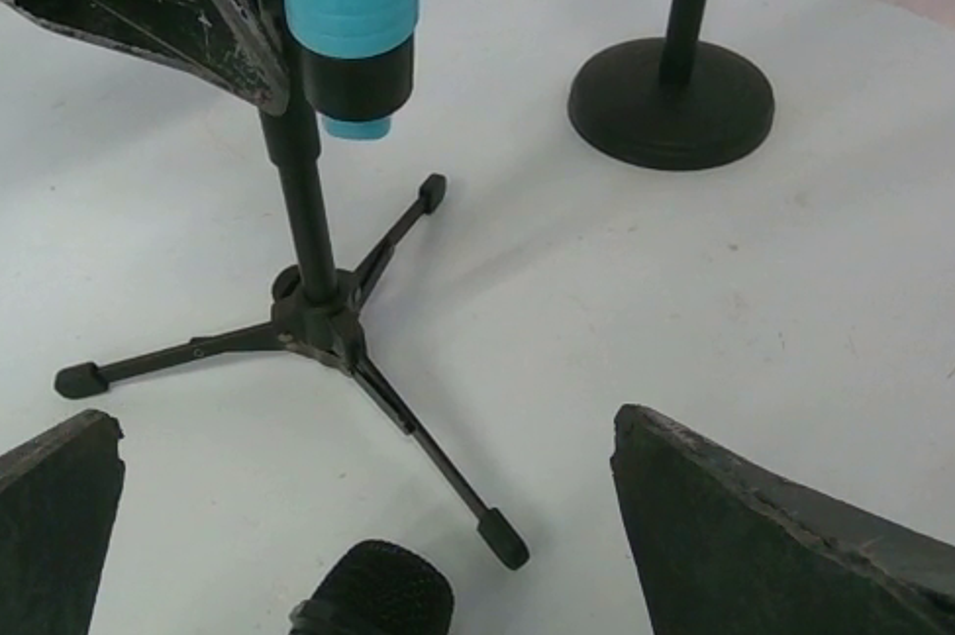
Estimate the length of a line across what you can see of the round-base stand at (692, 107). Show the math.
Actual span: about 10.6 cm
Opposite edges: (572, 94), (772, 116)
Span in pixels = sqrt((772 - 572)^2 + (116 - 94)^2) = 201 px
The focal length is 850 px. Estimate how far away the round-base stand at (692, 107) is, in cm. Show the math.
Distance from the camera = focal length * actual span / span in pixels = 850 * 10.6 / 201 = 44.8 cm
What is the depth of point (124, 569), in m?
0.321
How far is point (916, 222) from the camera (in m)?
0.401
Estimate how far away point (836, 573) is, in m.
0.080
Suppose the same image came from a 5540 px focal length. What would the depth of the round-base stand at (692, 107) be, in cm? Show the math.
Distance from the camera = focal length * actual span / span in pixels = 5540 * 10.6 / 201 = 292.2 cm
